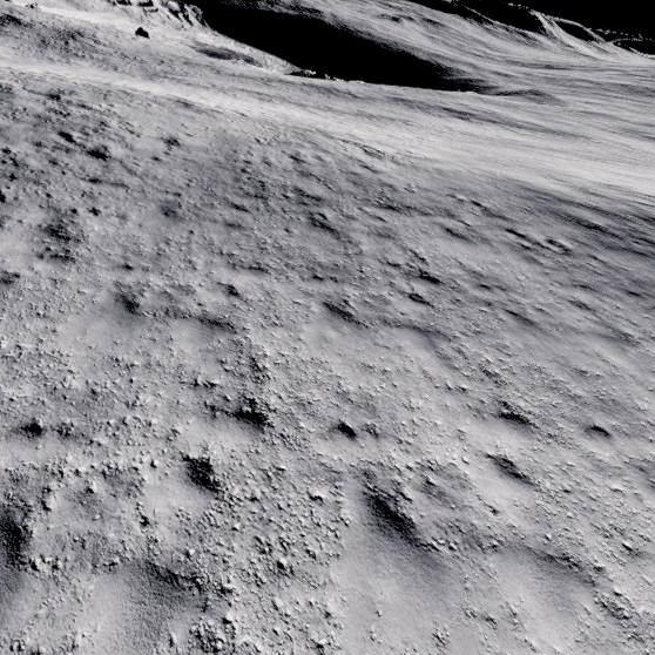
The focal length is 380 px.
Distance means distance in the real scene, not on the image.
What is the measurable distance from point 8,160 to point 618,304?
681 inches

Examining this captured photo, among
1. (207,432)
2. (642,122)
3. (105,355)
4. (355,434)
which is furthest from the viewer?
(642,122)

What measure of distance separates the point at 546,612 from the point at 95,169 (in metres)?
14.3

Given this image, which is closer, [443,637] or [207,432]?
[443,637]

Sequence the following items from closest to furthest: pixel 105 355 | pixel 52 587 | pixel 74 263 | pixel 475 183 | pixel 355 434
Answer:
pixel 52 587
pixel 355 434
pixel 105 355
pixel 74 263
pixel 475 183

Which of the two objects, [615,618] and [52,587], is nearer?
[52,587]

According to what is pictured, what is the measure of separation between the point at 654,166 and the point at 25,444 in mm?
44067

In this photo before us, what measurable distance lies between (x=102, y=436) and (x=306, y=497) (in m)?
2.75

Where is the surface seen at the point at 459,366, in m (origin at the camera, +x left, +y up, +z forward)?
(-2.36, -0.71, 6.89)

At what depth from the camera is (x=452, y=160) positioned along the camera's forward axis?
19286 millimetres

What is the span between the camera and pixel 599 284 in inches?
402

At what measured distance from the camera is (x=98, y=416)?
16.2ft

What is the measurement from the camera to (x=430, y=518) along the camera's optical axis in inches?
179

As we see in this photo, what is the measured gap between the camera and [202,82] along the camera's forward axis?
40.0 metres

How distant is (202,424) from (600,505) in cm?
536

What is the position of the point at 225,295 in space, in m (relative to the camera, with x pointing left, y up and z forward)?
(2.08, 0.65, 7.55)

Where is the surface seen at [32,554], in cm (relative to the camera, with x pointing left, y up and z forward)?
(294, -226, 358)

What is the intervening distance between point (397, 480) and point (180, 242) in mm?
7208

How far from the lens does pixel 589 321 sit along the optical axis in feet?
28.7

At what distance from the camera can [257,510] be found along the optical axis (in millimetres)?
4297

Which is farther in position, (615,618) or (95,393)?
(95,393)

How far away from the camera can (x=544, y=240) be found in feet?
39.4

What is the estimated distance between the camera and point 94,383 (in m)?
5.36
